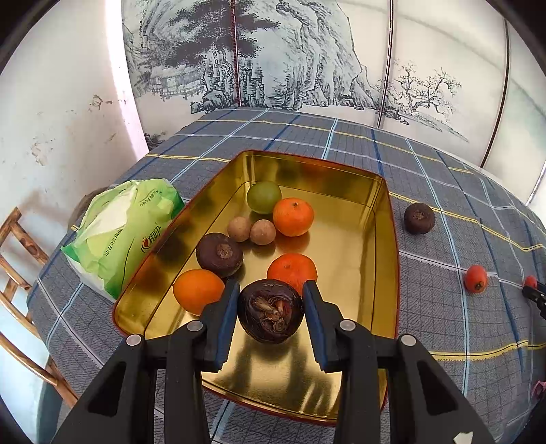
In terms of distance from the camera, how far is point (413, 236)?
212 mm

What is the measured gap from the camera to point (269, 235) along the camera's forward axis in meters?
0.19

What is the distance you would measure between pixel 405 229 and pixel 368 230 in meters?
0.06

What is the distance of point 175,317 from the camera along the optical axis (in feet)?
0.50

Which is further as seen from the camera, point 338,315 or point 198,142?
point 198,142

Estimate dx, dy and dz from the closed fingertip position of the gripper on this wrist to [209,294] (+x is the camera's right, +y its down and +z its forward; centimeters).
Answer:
(-4.4, 0.9, 0.9)

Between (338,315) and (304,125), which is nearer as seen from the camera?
(338,315)

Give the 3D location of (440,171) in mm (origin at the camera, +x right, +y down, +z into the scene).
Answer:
(371, -135, 339)

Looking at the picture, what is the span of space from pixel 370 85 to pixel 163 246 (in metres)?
0.72

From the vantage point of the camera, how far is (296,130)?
43.0cm

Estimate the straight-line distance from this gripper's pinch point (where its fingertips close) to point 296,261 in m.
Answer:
0.03

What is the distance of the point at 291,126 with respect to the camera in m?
0.45

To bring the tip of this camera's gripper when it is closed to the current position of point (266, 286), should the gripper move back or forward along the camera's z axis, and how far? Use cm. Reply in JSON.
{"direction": "back", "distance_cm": 2.2}

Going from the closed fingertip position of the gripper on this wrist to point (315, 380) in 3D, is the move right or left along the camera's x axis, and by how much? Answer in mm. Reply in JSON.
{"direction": "right", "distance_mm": 32}

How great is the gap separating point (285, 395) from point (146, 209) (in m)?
0.19

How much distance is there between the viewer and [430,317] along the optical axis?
0.472 feet

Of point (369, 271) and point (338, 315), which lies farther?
point (369, 271)

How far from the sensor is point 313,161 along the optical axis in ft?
0.75

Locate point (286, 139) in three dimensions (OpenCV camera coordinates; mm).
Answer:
(29, -183, 388)

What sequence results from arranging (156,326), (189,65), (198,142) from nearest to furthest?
(156,326) → (198,142) → (189,65)

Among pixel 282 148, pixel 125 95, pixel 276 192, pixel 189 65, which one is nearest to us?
pixel 276 192

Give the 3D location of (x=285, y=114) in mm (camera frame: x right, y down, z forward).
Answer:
(39, -326, 517)

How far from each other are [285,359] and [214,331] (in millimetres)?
87

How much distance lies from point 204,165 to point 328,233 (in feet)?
0.75

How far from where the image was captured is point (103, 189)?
0.69m

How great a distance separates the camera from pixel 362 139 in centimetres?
41.1

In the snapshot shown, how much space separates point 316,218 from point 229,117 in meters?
0.45
